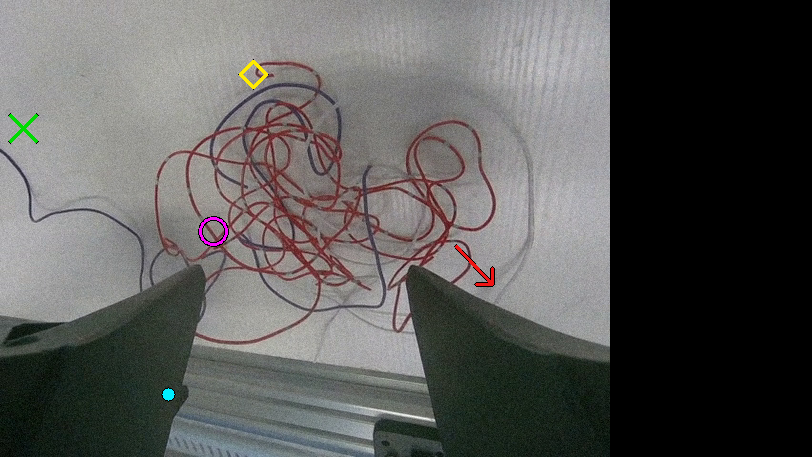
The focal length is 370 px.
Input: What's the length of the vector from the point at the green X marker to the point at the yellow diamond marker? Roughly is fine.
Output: It comes to 0.20 m.
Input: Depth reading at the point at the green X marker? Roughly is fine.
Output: About 0.28 m.
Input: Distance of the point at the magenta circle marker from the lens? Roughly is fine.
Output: 0.26 m or so.
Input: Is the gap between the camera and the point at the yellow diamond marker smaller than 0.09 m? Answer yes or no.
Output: No.
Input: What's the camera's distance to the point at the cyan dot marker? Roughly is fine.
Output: About 0.11 m from the camera.
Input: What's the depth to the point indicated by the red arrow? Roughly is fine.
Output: 0.22 m, roughly.
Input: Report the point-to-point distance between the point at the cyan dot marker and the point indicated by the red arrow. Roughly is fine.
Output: roughly 0.18 m
